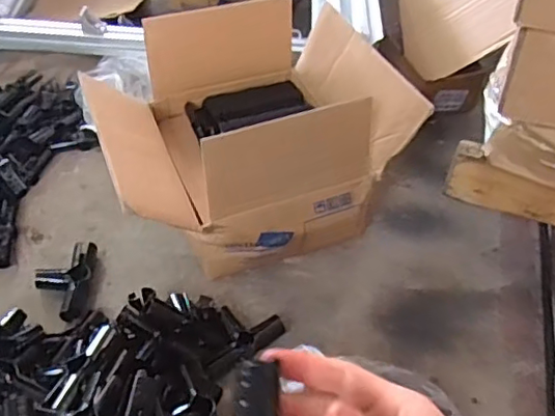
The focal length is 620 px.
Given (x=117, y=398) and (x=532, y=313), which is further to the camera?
(x=532, y=313)

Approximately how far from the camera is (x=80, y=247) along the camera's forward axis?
3.161 ft

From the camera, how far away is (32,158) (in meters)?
1.108

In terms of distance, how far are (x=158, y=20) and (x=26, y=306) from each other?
1.674 ft

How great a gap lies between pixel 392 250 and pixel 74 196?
0.566 metres

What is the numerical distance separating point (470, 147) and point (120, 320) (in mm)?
611

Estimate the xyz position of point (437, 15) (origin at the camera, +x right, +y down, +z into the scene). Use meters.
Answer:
(0.328, -0.399, 1.322)

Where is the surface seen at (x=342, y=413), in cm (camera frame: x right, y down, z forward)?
(3.1, 9.9, 29.6)

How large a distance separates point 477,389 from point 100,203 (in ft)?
2.235

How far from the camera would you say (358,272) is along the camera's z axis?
3.339 feet

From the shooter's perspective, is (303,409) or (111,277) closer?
(303,409)

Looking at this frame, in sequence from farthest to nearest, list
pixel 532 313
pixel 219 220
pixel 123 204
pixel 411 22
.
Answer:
pixel 411 22 > pixel 532 313 > pixel 219 220 > pixel 123 204

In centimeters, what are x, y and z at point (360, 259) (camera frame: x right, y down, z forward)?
(13.5, 8.8, 103.4)

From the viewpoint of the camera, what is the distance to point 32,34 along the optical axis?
121.7 cm

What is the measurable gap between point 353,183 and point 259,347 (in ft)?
0.969

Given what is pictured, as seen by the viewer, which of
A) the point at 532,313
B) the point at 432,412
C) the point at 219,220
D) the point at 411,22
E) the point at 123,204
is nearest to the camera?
the point at 432,412

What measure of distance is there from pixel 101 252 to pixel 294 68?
0.494 m

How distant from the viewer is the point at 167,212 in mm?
858

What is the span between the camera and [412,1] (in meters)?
1.395

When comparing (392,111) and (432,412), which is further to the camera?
(392,111)

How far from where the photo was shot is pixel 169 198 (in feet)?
2.900

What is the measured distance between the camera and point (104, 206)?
3.503ft

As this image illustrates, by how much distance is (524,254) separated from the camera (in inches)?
42.72
